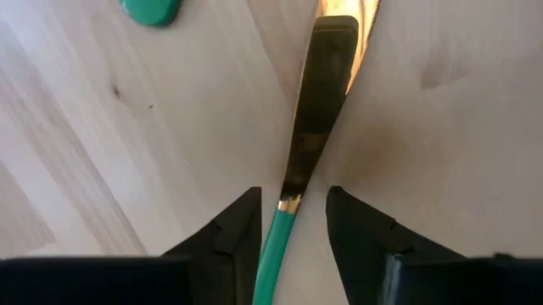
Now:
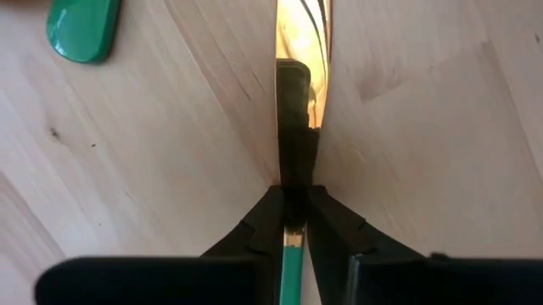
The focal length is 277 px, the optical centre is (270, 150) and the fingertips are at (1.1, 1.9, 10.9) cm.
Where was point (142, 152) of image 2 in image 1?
[192, 116]
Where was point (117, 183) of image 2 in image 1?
[167, 143]
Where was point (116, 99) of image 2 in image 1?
[175, 63]
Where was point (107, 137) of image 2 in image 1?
[162, 99]
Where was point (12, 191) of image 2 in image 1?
[76, 141]
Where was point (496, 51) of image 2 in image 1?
out of view
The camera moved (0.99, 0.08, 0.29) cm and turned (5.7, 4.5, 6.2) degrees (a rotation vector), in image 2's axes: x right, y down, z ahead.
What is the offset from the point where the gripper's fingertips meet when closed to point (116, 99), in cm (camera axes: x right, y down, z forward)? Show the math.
Match in image 1: (175, 63)
Lens distortion: small
Corrected for the turn = (175, 63) rotated by (-5.7, -4.5, -6.2) degrees = (145, 102)
Parallax in x = 145 − 116 = 29 px
Pixels from centre = 145 − 270 = -125 px
Depth = (focal length × move right − pixels from centre × move ahead) ÷ parallax = (277 × 0.99 − (-125) × 0.29) ÷ 29 = (274.23 − (-36.25)) ÷ 29 = 310.48 ÷ 29 = 10.7 cm
Right of the camera = (x − centre x) × depth ÷ focal length = (116 − 270) × 10.7 ÷ 277 = -5.9 cm
Down from the camera = (y − centre y) × depth ÷ focal length = (99 − 150) × 10.7 ÷ 277 = -2.0 cm
Offset = (right, down, depth) − fingertips = (-5.9, -2.0, 10.7) − (1.1, 1.9, 10.9) = (-7.0, -3.9, -0.2) cm
Is that point where the fingertips would close? no
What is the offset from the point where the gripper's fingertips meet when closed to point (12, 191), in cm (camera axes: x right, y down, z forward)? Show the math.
Match in image 1: (76, 141)
Lens distortion: small
Corrected for the turn = (76, 141) rotated by (-5.7, -4.5, -6.2) degrees = (42, 193)
Parallax in x = 42 − 12 = 30 px
Pixels from centre = 42 − 270 = -228 px
Depth = (focal length × move right − pixels from centre × move ahead) ÷ parallax = (277 × 0.99 − (-228) × 0.29) ÷ 30 = (274.23 − (-66.12)) ÷ 30 = 340.35 ÷ 30 = 11.3 cm
Right of the camera = (x − centre x) × depth ÷ focal length = (12 − 270) × 11.3 ÷ 277 = -10.5 cm
Down from the camera = (y − centre y) × depth ÷ focal length = (191 − 150) × 11.3 ÷ 277 = 1.7 cm
Offset = (right, down, depth) − fingertips = (-10.5, 1.7, 11.3) − (1.1, 1.9, 10.9) = (-11.6, -0.2, 0.4) cm
Is that point where the fingertips would close? no
